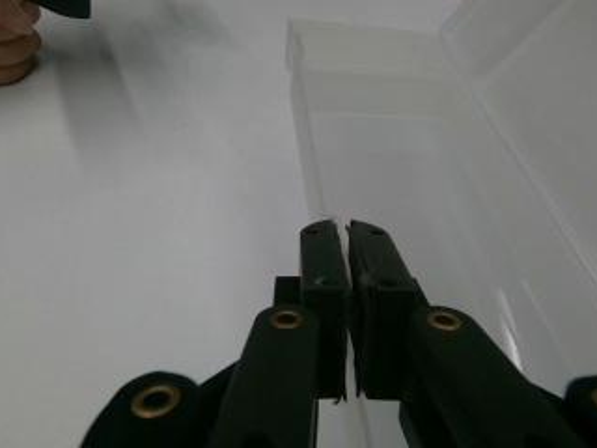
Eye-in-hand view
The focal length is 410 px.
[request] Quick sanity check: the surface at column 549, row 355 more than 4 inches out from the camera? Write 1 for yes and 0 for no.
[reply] 1
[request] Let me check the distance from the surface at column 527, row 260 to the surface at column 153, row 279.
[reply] About 6.5 inches.
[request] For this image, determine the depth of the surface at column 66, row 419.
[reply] About 6.0 inches.
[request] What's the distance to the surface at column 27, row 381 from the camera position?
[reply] About 6.3 inches.
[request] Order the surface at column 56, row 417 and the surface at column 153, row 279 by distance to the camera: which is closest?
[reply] The surface at column 56, row 417.
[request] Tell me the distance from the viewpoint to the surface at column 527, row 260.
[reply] About 6.9 inches.
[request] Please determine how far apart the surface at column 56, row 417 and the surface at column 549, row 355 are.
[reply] About 7.5 inches.
